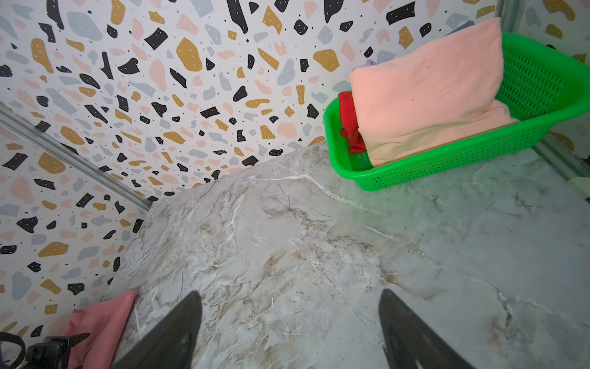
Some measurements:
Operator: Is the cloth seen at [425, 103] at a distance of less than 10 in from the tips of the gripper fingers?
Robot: Nope
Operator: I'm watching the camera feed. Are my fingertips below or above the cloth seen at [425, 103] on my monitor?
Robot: Below
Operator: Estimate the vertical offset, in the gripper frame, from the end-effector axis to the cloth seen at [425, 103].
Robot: Up 1.7 in
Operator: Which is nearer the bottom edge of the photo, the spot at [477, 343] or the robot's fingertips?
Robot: The spot at [477, 343]
